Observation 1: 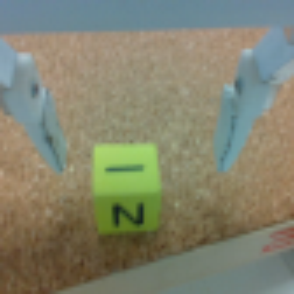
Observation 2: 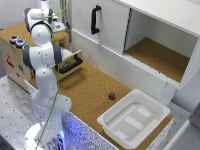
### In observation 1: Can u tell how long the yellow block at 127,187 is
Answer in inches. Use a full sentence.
At full length, the yellow block at 127,187 measures close to 2 inches.

